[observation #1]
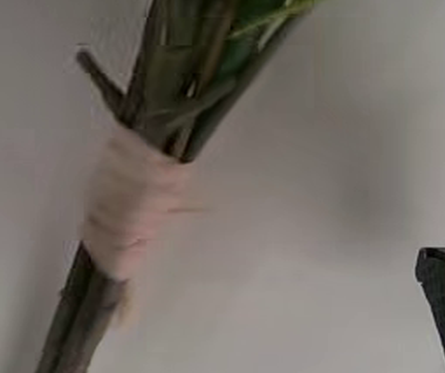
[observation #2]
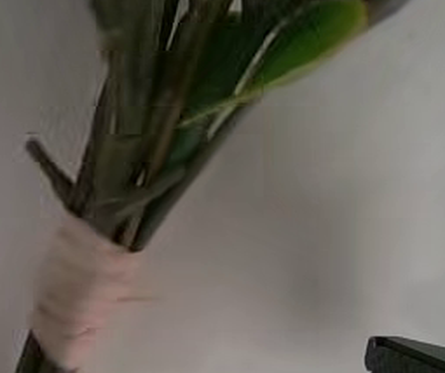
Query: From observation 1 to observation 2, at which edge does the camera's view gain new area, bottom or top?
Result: top
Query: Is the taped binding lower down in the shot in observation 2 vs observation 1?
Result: yes
